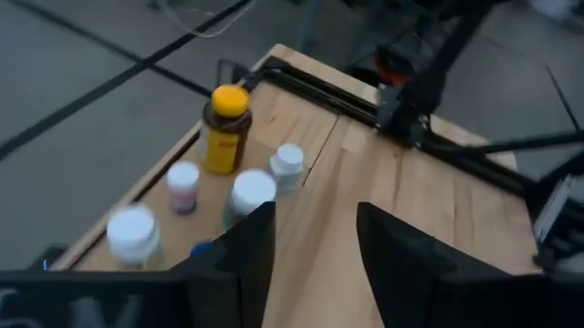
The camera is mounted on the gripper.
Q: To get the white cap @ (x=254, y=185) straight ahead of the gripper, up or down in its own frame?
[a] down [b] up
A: a
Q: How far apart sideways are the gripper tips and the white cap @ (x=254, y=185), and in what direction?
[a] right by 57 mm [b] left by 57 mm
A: b
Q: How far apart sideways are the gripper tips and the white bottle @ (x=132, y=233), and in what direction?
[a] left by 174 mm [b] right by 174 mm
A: a
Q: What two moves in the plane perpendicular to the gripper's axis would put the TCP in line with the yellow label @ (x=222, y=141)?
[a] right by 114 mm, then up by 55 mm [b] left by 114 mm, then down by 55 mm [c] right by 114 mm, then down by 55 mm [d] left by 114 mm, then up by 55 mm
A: b
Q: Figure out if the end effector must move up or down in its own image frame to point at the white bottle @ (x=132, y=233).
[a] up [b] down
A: b
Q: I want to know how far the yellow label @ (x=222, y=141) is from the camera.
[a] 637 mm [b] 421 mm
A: b
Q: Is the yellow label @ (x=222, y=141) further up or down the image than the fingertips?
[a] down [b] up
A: b
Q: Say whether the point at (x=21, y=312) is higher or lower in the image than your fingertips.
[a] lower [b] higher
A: a
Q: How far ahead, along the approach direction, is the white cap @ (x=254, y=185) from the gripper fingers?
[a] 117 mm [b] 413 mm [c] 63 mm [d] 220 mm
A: d
